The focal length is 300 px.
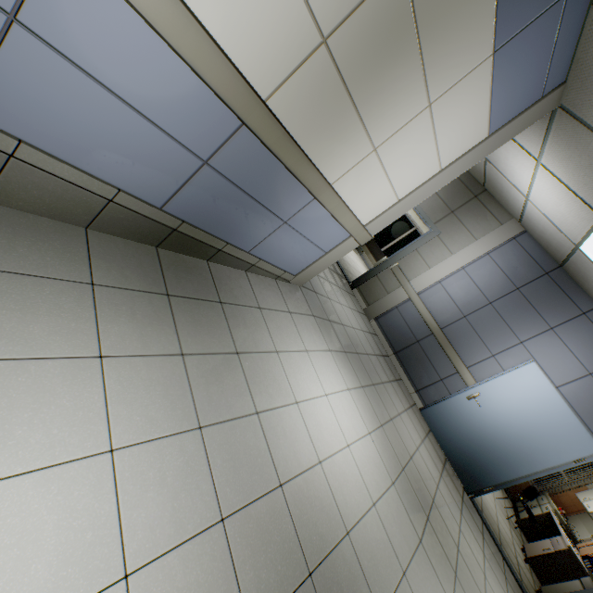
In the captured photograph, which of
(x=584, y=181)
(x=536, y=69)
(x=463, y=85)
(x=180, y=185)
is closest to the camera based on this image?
(x=180, y=185)

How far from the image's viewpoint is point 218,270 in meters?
2.91

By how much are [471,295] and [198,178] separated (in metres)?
5.41

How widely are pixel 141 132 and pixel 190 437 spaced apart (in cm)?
180

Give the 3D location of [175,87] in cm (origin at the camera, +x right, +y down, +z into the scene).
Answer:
(-65, -112, 158)

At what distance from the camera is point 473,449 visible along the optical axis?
16.5 feet

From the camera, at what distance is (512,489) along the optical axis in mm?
8539

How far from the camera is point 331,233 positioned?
3.32 meters

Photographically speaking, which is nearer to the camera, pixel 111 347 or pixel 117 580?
pixel 117 580

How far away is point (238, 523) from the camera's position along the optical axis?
168 cm

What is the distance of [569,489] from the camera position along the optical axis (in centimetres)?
789

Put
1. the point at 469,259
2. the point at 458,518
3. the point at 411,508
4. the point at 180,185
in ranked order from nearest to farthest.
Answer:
the point at 180,185 < the point at 411,508 < the point at 458,518 < the point at 469,259

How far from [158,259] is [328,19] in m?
1.93

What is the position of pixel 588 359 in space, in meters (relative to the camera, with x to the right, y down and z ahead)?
(4.58, 0.98, 4.64)

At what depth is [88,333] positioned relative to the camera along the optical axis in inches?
65.9

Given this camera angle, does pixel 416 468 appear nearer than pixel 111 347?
No

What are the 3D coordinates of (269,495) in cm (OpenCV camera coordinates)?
(-18, 129, 192)

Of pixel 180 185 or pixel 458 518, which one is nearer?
pixel 180 185

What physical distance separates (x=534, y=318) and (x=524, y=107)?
12.1ft

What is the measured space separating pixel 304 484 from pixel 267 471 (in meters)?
0.36

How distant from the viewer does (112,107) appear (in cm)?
155

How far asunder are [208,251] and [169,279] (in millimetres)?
518

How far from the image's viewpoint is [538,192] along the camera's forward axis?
13.8 feet
